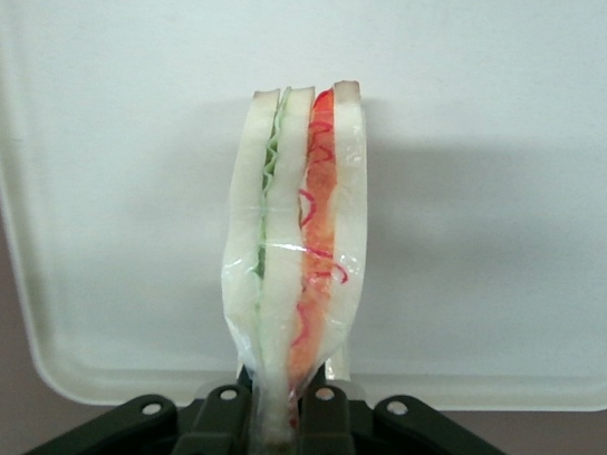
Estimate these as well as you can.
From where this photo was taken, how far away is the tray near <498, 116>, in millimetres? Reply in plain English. In this image, the depth of the tray near <498, 116> is roughly 219 millimetres.
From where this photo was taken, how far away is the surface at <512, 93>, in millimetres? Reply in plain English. In this image, the depth of the surface at <512, 93> is roughly 215 millimetres.
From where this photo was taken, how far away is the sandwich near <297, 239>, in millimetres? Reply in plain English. In this image, the depth of the sandwich near <297, 239> is roughly 136 millimetres.
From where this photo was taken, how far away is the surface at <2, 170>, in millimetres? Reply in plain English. In this image, the depth of the surface at <2, 170> is roughly 236 millimetres.
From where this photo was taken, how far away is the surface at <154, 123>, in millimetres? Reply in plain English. In this image, the depth of the surface at <154, 123> is roughly 227 millimetres.
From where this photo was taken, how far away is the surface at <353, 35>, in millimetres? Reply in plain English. In this image, the depth of the surface at <353, 35> is roughly 209 millimetres.
